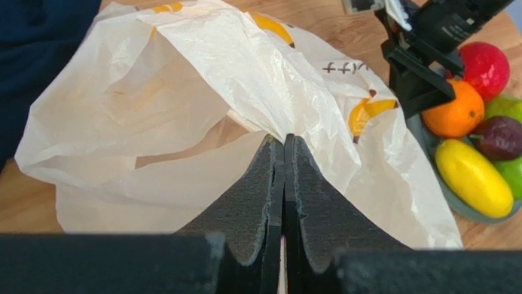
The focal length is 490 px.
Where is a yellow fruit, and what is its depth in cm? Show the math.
Location: (472, 178)
Edge pixels: (439, 144), (508, 213)
Size in pixels = sqrt((508 - 439)^2 + (213 - 144)^2) = 98 px
Real size ≈ 11.4 cm
Distance = focal length * real size / size in pixels = 490 * 11.4 / 98 = 57.0 cm
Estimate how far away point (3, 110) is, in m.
0.387
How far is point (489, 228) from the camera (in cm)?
64.0
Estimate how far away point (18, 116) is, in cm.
39.1
